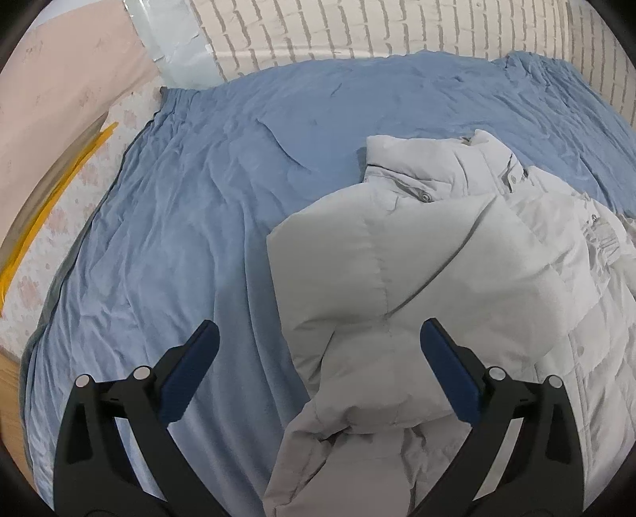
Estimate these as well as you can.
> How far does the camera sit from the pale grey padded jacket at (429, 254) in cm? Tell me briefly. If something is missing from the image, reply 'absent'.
Close to 19.8 cm.
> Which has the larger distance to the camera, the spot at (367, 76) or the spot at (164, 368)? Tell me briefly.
The spot at (367, 76) is the more distant one.
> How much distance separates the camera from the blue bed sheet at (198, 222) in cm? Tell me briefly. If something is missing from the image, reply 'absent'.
That's 37.2 cm.
